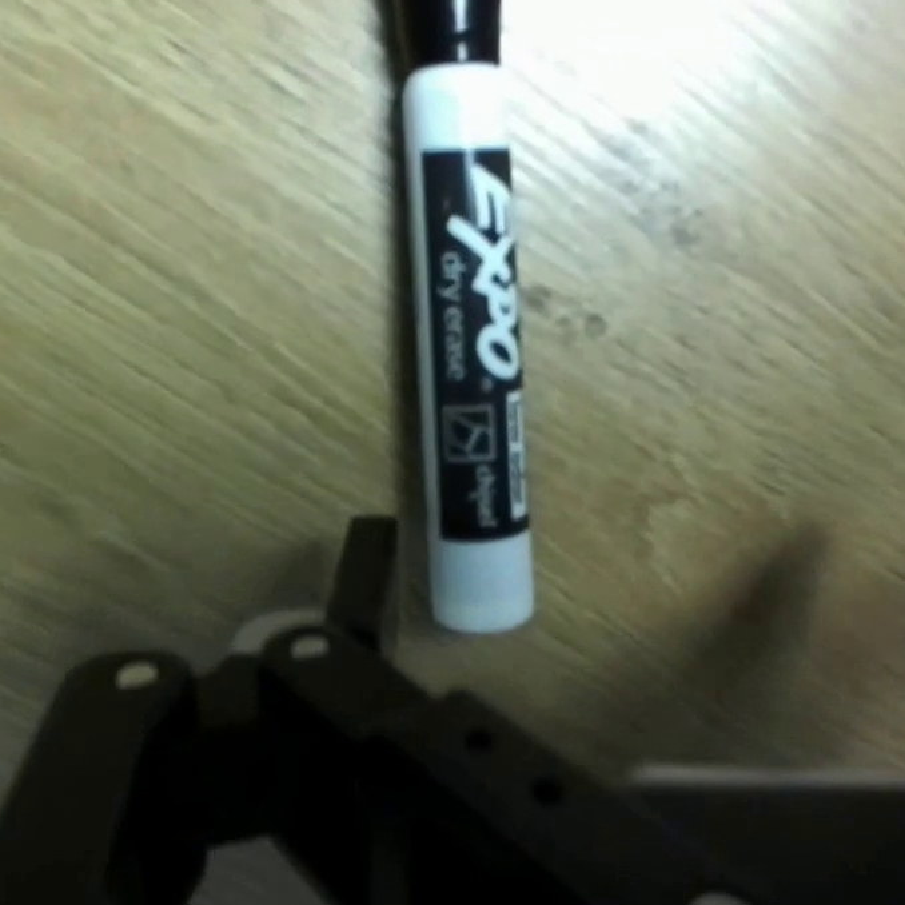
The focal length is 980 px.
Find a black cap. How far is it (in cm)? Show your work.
Location: (457, 40)
Edge pixels: (399, 26), (499, 26)
Size in pixels = 499 - 399 = 100 px
Actual size ≈ 1.6 cm
Distance from the camera = focal length · actual size / size in pixels = 980 · 1.6 / 100 = 15.7 cm
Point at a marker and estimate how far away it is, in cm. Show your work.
Location: (463, 447)
Edge pixels: (416, 310), (518, 304)
Size in pixels = √((518 - 416)² + (310 - 304)²) = 102 px
Actual size ≈ 1.7 cm
Distance from the camera = focal length · actual size / size in pixels = 980 · 1.7 / 102 = 16.3 cm
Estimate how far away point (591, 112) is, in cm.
17.5
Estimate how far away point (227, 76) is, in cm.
16.2
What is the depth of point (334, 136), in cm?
16.6
